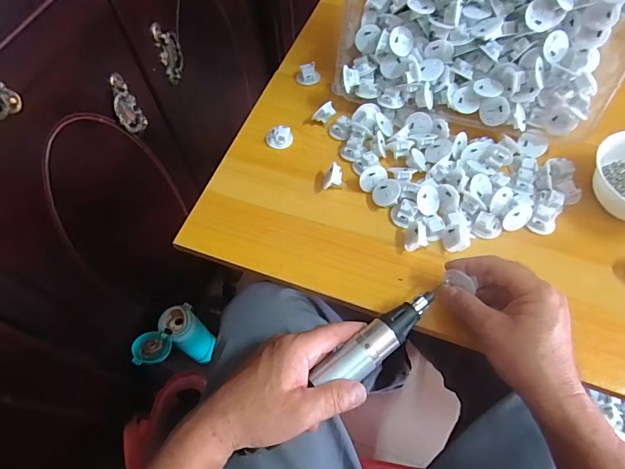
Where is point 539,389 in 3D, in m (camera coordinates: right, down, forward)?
(0.170, 0.116, 0.307)

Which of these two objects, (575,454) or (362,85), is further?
(362,85)

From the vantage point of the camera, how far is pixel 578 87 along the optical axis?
44.6 cm

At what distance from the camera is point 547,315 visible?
32.3cm

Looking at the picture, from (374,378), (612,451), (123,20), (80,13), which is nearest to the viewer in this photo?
(612,451)

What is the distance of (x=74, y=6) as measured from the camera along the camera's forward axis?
41.0 centimetres

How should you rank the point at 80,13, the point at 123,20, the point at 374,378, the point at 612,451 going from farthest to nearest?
1. the point at 374,378
2. the point at 123,20
3. the point at 80,13
4. the point at 612,451

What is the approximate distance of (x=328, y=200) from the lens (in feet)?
1.540

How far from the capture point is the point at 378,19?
488 mm

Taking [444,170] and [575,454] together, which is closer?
[575,454]

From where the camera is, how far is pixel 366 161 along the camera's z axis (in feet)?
1.565

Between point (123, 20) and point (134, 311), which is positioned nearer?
point (123, 20)

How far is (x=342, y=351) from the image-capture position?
35.5 centimetres

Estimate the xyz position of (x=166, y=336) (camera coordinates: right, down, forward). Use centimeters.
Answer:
(-24.8, 17.4, 69.3)

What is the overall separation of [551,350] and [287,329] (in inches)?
8.70

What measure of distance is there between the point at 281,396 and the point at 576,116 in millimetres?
425

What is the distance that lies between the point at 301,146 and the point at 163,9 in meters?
0.253

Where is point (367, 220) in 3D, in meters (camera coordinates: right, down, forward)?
(0.062, -0.015, 0.457)

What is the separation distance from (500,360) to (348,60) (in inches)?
14.94

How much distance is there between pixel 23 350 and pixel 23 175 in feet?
0.572

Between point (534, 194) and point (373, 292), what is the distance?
0.712 feet

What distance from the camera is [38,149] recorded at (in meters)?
0.404

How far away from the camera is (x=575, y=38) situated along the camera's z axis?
452 mm
